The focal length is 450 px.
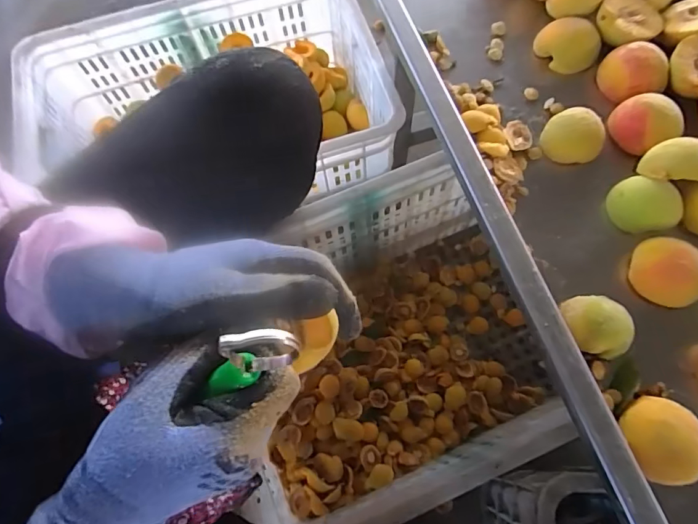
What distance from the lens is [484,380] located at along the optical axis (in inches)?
28.04

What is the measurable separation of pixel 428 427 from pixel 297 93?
0.50 meters

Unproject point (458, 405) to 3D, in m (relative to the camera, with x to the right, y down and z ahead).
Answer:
(0.164, 0.216, 0.673)

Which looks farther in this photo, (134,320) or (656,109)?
(656,109)

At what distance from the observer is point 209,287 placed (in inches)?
9.20

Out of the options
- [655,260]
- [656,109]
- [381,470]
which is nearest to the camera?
[655,260]

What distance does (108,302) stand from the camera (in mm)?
240

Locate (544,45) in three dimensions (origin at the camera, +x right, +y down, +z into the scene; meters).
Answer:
(0.201, -0.223, 0.463)

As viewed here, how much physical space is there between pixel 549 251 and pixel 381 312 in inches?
15.32

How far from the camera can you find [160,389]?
0.22 metres

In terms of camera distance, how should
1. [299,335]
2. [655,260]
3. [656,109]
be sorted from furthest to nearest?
[656,109], [655,260], [299,335]

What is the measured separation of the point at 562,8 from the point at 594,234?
0.25 meters

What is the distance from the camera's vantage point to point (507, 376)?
71.9 cm

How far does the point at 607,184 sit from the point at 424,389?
0.40m

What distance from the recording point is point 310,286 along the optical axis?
0.24 metres

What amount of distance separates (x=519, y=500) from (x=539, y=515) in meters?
0.07

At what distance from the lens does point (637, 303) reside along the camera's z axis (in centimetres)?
36.6

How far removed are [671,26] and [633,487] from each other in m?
0.43

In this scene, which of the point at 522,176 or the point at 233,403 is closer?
the point at 233,403

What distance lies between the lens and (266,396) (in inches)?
8.55

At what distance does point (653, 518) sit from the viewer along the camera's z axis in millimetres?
272

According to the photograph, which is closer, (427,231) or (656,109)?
(656,109)

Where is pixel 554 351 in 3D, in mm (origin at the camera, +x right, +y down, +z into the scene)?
(144, 63, 313)
